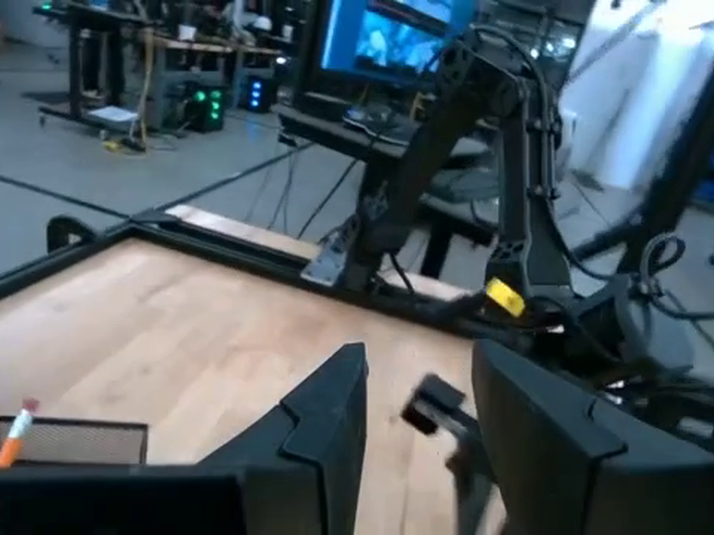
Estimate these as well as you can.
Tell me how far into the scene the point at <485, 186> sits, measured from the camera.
approximately 128.2 centimeters
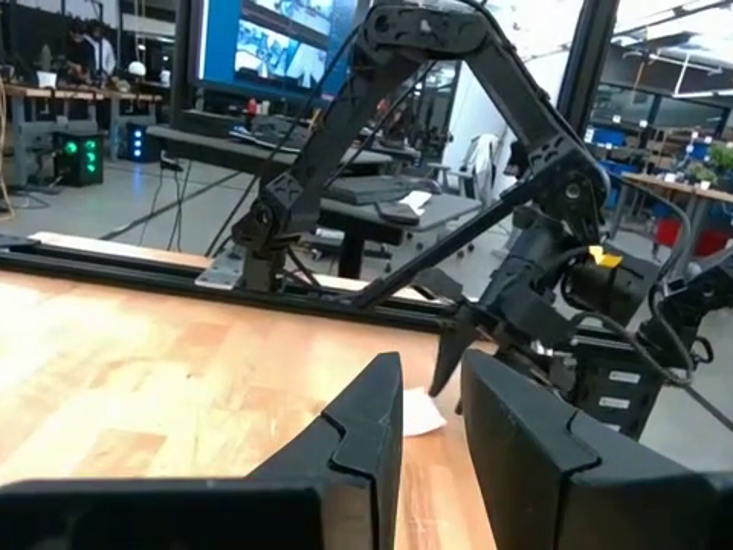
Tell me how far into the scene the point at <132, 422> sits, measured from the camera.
approximately 41.0 centimeters
